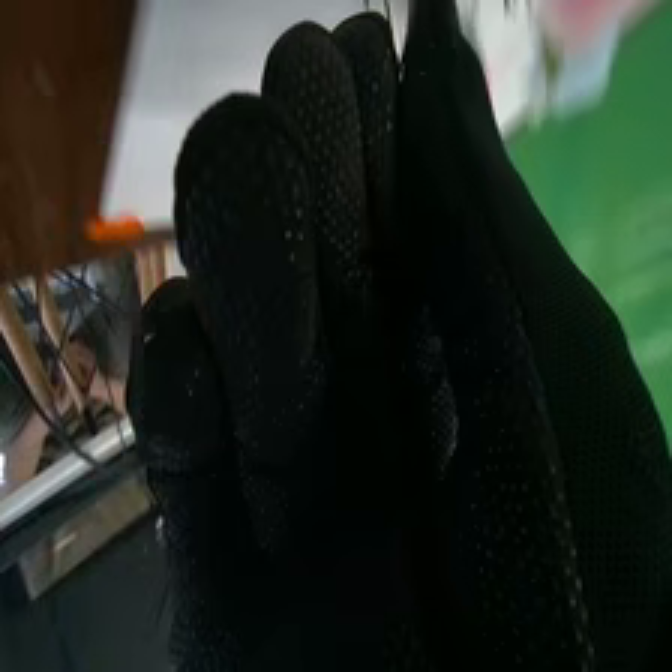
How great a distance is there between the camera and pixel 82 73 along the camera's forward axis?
0.090m

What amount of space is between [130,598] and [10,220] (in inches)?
25.28

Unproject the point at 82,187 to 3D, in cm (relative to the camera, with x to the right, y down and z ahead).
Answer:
(-9.2, -2.9, 12.0)

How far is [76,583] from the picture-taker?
59.6 centimetres

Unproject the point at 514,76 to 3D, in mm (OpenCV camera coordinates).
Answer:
(127, -105, 244)

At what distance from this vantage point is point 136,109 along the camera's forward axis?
10.8 centimetres

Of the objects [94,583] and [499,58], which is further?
[94,583]

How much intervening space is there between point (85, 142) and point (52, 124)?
1.1 cm

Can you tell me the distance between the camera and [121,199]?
0.447 feet

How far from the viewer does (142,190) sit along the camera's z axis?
5.49 inches

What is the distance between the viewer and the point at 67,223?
0.425 ft

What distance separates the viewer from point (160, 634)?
2.033 ft

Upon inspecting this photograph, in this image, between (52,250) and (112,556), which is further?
(112,556)

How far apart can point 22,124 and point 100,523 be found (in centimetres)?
68.6

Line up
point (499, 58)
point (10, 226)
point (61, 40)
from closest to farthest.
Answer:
1. point (61, 40)
2. point (10, 226)
3. point (499, 58)

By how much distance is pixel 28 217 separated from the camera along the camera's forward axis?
117 mm

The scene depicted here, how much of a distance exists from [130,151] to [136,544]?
2.150 feet

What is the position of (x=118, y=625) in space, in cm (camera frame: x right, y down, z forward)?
(-39.6, 29.5, 60.3)

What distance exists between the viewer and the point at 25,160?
0.331 ft

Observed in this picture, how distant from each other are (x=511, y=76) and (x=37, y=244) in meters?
0.280

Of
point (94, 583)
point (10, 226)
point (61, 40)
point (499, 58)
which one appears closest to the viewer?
point (61, 40)
